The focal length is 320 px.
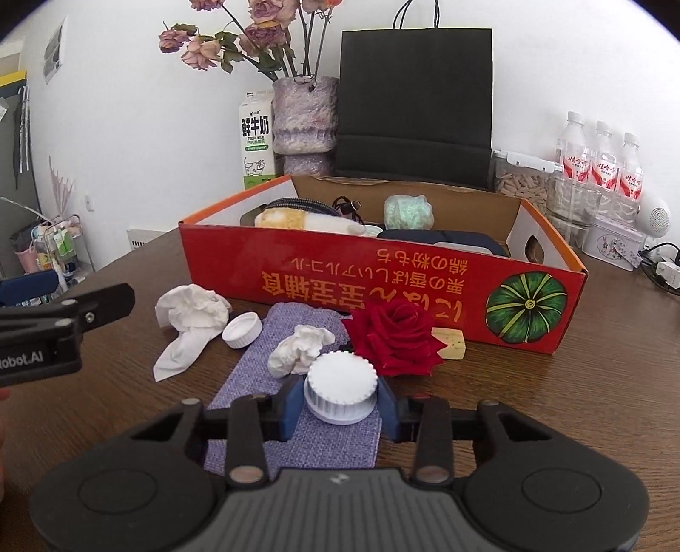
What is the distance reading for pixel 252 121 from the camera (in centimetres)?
57.2

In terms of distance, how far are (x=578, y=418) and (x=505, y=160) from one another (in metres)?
0.394

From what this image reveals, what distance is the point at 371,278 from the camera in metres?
0.218

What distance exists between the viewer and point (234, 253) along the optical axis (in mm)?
247

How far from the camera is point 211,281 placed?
0.903 feet

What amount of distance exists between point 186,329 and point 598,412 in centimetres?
29.9

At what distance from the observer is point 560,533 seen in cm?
2.8

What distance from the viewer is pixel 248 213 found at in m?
0.349

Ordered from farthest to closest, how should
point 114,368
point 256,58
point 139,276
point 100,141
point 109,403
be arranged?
point 100,141 > point 256,58 > point 139,276 > point 114,368 > point 109,403

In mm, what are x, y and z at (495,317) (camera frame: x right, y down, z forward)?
(108, 27, 200)

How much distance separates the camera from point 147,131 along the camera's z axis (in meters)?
0.831

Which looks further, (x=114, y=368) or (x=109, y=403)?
(x=114, y=368)

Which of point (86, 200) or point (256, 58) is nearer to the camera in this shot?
point (256, 58)

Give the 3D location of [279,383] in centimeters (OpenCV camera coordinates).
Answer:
(-3.7, 6.5, 18.2)

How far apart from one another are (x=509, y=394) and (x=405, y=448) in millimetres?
81

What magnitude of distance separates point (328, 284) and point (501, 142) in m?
0.478

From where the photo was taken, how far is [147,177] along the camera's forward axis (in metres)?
0.915

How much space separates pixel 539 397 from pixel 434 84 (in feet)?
1.472

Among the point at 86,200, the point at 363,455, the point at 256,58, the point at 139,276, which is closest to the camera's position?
the point at 363,455

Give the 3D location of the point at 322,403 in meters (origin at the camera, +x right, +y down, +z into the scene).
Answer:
(-0.008, 0.058, 0.136)

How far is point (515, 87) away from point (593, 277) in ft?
1.197

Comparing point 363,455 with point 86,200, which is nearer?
point 363,455

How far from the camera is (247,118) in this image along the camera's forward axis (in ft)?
1.871
